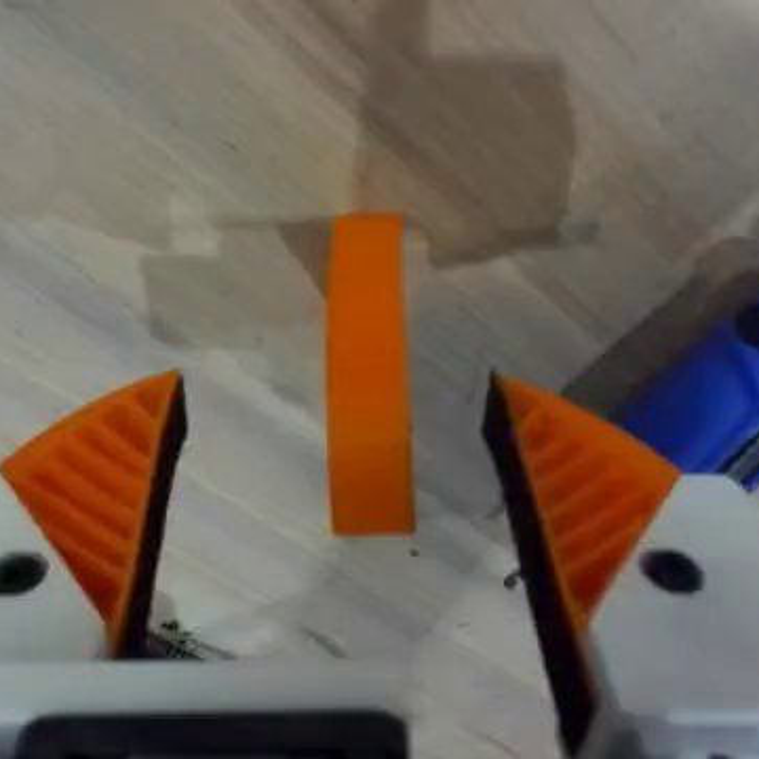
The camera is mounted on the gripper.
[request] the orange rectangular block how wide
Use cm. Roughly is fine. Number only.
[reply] 2
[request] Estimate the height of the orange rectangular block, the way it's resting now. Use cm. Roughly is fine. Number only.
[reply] 9
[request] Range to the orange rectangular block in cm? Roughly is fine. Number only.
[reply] 18
